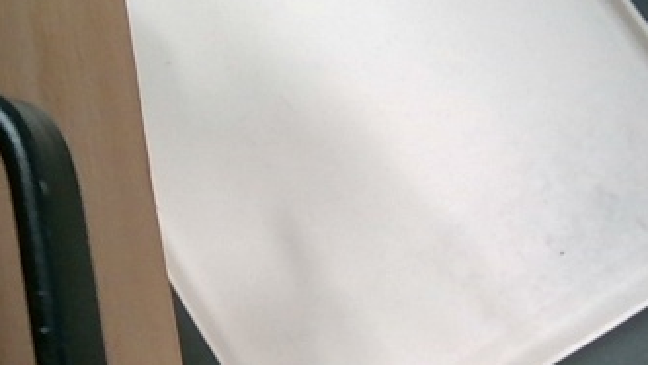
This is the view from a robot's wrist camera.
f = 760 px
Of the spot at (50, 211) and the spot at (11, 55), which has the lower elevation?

spot at (11, 55)

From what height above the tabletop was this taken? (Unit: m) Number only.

0.382

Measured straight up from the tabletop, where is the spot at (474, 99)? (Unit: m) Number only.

0.000

